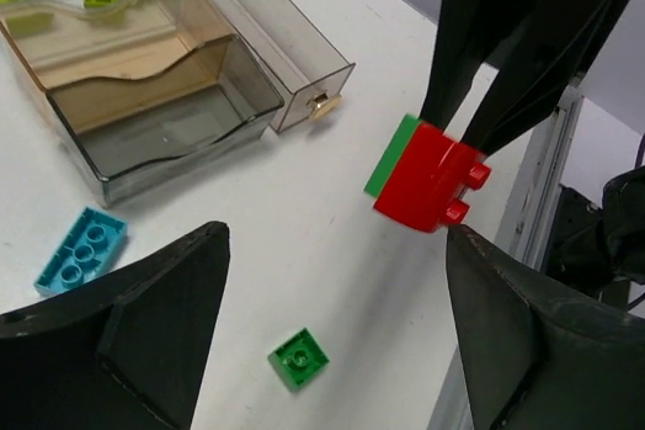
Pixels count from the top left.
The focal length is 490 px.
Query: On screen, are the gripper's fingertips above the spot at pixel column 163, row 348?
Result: Yes.
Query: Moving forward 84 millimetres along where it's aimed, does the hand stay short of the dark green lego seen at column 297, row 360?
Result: No
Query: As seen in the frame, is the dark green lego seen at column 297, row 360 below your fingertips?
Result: Yes.
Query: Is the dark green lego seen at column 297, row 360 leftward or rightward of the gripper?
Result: To grasp the dark green lego seen at column 297, row 360, the jaws have to slide left.
